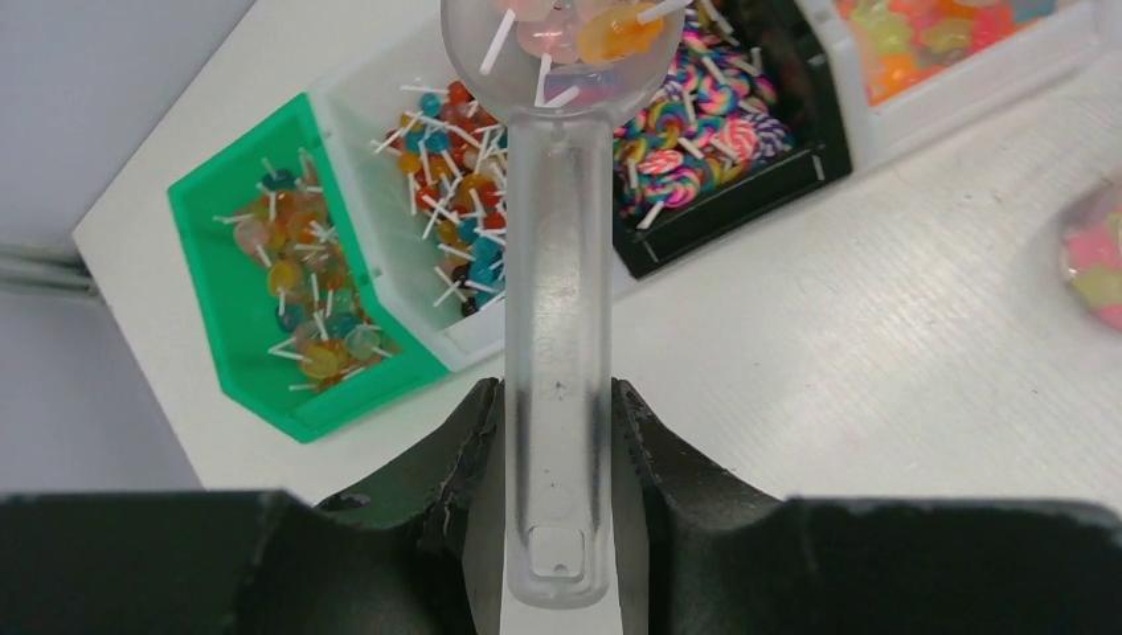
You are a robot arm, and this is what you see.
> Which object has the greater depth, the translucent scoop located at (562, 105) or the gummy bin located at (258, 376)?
It's the gummy bin.
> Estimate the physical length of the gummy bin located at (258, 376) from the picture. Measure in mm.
Around 187 mm, longest side.
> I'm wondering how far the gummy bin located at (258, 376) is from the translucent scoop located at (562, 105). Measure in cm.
Roughly 31.3 cm.
